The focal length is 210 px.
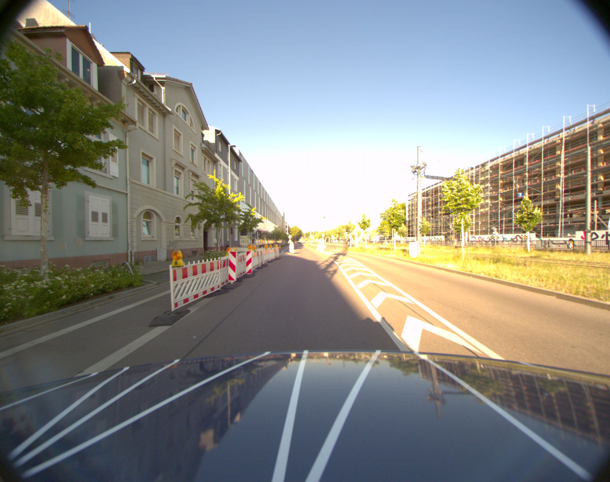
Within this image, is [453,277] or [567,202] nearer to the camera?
[453,277]

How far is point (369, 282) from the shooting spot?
854cm

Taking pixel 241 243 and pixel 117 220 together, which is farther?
pixel 241 243

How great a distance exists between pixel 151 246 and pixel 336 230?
5285 cm

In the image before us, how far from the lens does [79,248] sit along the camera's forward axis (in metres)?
9.78

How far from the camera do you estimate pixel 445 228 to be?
66.5m

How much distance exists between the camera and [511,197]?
51.7 meters

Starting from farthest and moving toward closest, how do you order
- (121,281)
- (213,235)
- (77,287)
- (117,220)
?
(213,235)
(117,220)
(121,281)
(77,287)

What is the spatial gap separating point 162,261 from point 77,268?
571 centimetres

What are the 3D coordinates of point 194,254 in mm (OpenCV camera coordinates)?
(-10692, 1092, 20497)

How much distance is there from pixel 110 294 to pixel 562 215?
2751 inches

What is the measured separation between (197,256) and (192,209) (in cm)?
452

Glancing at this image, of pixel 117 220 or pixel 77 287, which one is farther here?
pixel 117 220

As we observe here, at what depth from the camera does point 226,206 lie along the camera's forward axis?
56.0ft

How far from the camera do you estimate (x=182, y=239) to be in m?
18.3

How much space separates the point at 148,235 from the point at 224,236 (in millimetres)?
13649

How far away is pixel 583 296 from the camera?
538cm

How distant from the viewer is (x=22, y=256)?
7744 millimetres

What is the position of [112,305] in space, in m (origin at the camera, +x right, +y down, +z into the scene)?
(-5.36, 1.73, 5.93)

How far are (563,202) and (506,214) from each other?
1080cm

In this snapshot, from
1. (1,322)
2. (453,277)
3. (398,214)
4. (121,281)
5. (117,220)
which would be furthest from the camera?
(398,214)

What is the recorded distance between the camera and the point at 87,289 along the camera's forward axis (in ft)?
18.4

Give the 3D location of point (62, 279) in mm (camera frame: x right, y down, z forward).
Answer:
(-6521, 970, 5719)
